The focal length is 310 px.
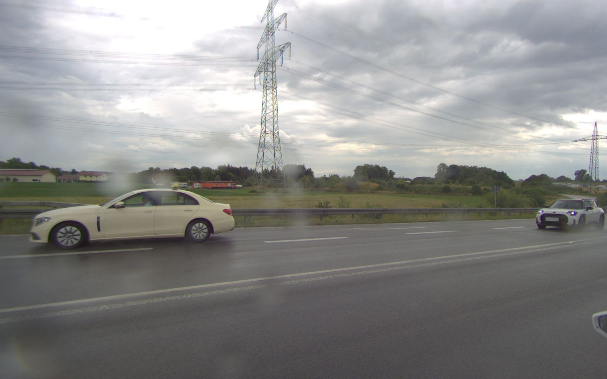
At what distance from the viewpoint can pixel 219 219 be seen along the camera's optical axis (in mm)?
9003

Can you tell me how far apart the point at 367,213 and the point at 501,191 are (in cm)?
5723

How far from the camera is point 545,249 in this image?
8.62m

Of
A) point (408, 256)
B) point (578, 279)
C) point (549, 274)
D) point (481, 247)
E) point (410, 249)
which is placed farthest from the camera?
point (481, 247)

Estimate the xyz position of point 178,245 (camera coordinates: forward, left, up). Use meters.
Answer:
(8.39, 3.42, -1.40)

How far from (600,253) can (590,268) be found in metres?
2.43

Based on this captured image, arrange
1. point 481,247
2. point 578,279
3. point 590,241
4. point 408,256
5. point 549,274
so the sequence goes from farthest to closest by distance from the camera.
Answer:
point 590,241 → point 481,247 → point 408,256 → point 549,274 → point 578,279

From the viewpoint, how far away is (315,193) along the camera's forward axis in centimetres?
7100

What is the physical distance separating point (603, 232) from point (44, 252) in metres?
19.1

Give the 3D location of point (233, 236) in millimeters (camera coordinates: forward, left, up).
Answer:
(9240, 2161, -1272)

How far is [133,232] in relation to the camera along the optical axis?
7.89 m

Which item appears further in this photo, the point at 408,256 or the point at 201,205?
the point at 201,205

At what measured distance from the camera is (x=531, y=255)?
7.62 m

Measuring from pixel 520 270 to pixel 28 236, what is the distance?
11.9 metres

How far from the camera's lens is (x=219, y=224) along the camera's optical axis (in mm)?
9005

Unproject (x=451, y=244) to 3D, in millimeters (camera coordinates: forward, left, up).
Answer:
(8833, -4146, -1450)

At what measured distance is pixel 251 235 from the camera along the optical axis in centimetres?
958

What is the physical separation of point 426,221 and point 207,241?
1202 centimetres

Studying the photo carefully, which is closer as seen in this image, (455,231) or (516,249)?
(516,249)

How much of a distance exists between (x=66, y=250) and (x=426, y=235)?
10.3 m

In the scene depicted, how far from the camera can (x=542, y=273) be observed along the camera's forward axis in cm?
591

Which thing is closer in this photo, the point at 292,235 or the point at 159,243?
the point at 159,243

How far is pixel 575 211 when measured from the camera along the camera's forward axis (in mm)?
15275
